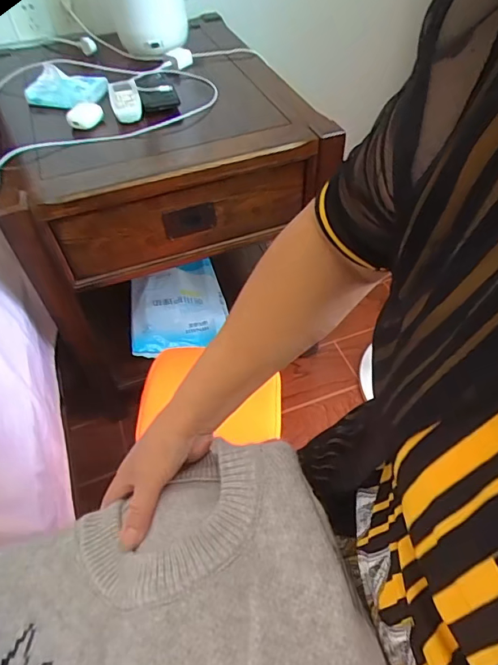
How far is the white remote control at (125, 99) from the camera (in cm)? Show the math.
Edge pixels: (120, 81), (131, 124)
Physical size across the line of sight ≈ 8.1 cm
Apparent size = √((131 − 120)² + (124 − 81)²) = 44 px
Focal length ≈ 450 px
Distance from the camera = focal length × physical size ÷ apparent size = 450 × 8.1 ÷ 44 = 82.8 cm
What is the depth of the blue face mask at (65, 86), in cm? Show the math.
Edge pixels: (29, 85), (106, 94)
Physical size across the line of sight ≈ 14.9 cm
Apparent size = √((106 − 29)² + (94 − 85)²) = 78 px
Distance from the camera = focal length × physical size ÷ apparent size = 450 × 14.9 ÷ 78 = 86.0 cm
